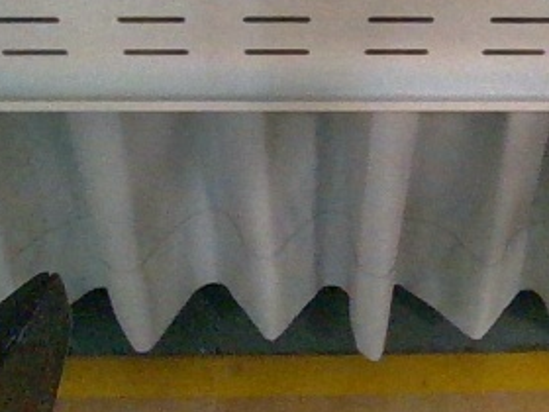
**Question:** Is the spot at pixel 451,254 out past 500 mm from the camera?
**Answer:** yep

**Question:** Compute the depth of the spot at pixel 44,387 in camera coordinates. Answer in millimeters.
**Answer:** Maybe 95 mm.

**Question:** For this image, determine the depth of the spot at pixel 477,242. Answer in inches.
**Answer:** 29.8 in or so.

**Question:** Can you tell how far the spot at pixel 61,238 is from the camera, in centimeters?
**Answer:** I'd estimate 80.8 cm.

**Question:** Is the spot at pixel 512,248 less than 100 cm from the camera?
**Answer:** yep

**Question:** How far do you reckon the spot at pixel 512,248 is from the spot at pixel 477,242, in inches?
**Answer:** That's roughly 1.5 in.

